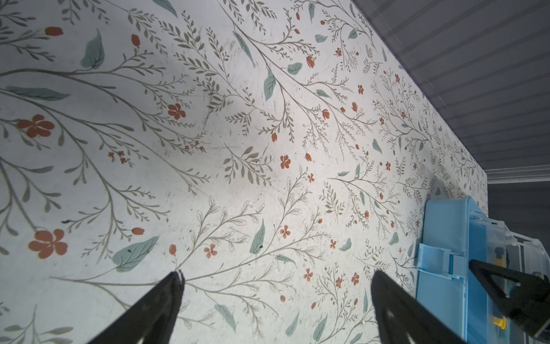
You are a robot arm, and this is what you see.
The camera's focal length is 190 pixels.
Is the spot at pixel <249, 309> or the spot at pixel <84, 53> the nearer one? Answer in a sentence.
That's the spot at pixel <84, 53>.

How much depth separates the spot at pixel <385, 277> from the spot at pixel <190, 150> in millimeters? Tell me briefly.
100 mm behind.

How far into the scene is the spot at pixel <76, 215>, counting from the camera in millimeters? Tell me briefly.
Approximately 141 mm.

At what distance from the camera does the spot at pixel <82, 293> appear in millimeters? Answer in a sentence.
I'd say 138 mm.

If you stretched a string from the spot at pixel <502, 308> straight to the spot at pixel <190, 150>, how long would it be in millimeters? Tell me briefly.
Roughly 465 mm.

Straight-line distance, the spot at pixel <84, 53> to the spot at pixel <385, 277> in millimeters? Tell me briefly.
roughly 248 mm

